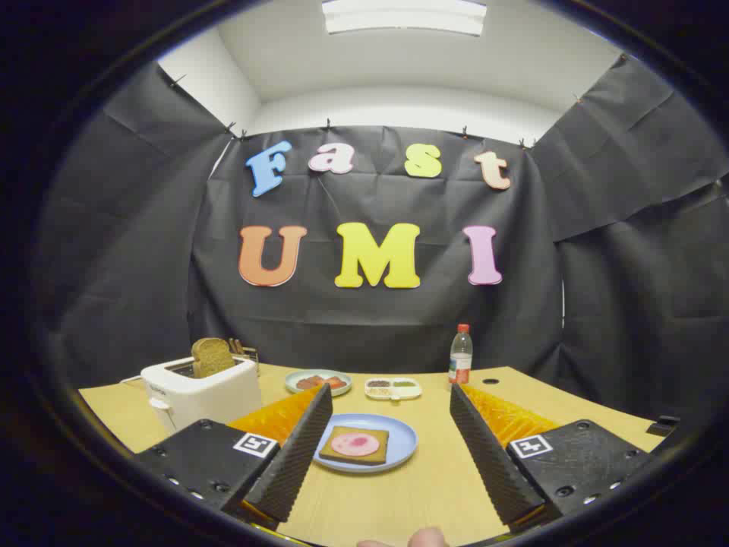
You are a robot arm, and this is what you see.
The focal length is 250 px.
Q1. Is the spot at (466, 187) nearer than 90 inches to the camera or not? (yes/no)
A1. yes

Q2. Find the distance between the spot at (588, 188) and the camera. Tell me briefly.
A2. Roughly 28.3 inches.

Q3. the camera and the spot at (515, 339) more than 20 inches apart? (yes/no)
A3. yes

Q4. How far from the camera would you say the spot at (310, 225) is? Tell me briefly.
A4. About 43.9 inches.

